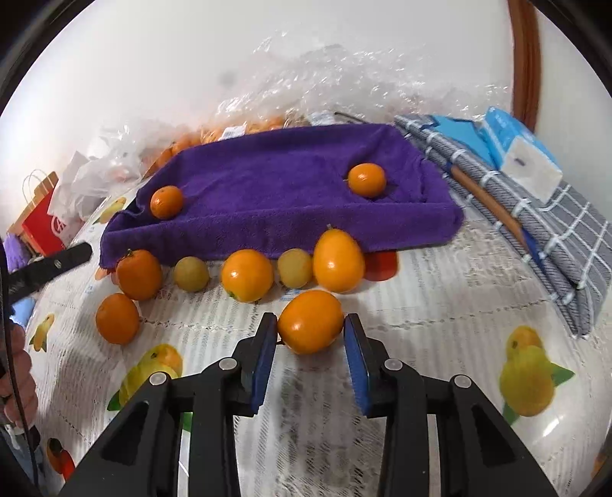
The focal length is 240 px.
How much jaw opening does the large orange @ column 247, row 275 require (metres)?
I'd put it at 0.033 m.

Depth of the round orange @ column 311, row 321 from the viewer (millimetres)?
It's about 109 mm away.

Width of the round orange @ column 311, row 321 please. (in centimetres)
About 3.5 cm, judging by the image.

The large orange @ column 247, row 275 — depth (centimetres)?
The depth is 13.9 cm.

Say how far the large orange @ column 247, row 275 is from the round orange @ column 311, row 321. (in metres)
~0.053 m

